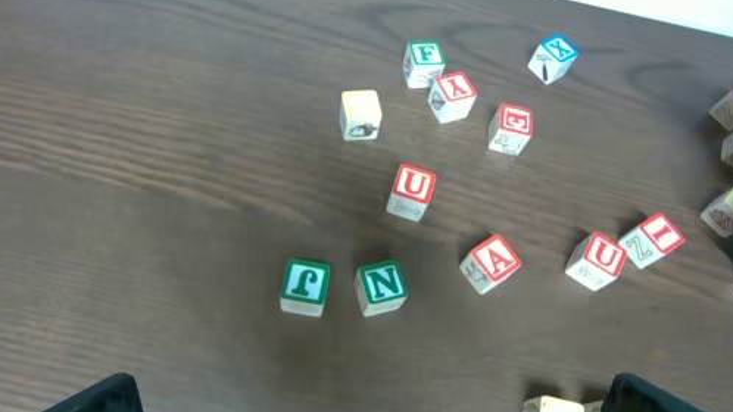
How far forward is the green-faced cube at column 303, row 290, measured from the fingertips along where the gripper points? 0.205 m.
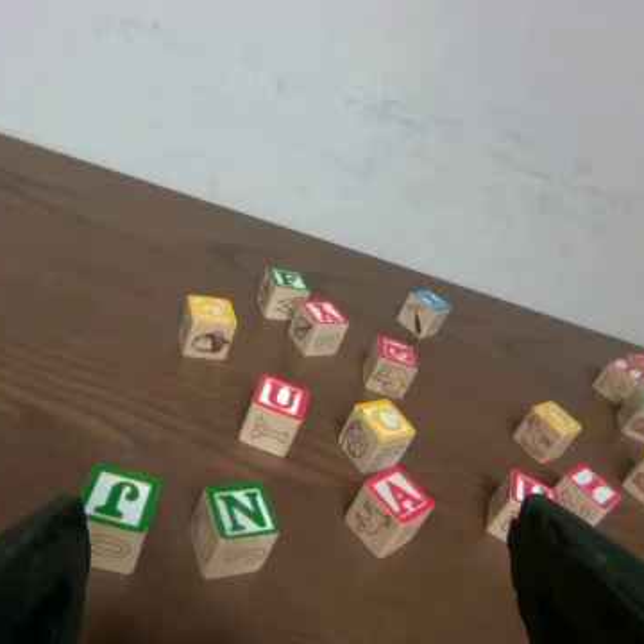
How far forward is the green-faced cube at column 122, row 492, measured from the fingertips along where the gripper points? 0.118 m.
